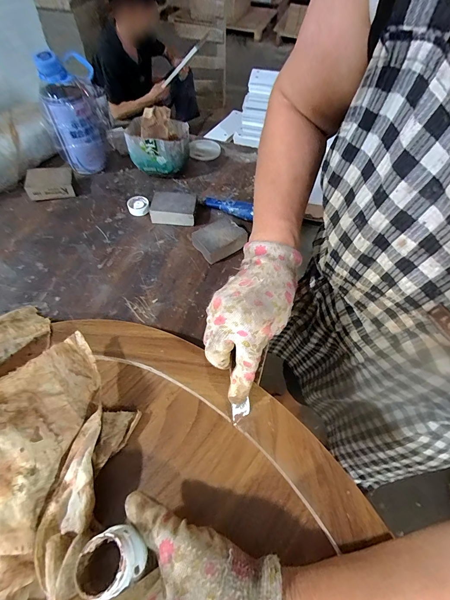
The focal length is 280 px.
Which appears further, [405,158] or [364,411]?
[364,411]

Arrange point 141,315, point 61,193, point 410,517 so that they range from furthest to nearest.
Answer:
point 410,517 → point 61,193 → point 141,315

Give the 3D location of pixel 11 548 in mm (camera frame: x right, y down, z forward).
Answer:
(-144, 168, 192)

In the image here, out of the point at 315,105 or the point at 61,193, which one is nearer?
the point at 315,105

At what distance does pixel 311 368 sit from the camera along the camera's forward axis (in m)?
0.614

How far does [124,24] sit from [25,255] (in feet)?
4.174

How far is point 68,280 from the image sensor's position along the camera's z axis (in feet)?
1.262

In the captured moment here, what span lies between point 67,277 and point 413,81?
0.406 meters

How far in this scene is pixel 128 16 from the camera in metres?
1.134

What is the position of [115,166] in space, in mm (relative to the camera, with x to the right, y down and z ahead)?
(-201, -245, 522)

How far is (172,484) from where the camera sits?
0.818ft

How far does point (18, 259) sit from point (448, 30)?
1.599ft

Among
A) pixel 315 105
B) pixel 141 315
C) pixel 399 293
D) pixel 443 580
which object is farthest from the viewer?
pixel 141 315

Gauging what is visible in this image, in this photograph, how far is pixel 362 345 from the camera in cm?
36.4

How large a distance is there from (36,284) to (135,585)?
0.345m

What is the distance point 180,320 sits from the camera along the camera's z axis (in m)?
0.360

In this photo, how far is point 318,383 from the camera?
23.01 inches

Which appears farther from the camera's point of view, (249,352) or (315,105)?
(315,105)

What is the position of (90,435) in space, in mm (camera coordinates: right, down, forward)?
(-113, 114, 239)

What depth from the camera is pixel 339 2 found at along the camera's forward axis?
0.680 ft

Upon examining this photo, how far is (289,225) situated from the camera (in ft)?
0.962

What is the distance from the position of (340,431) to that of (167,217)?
1.735 feet

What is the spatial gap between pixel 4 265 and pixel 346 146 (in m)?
0.440
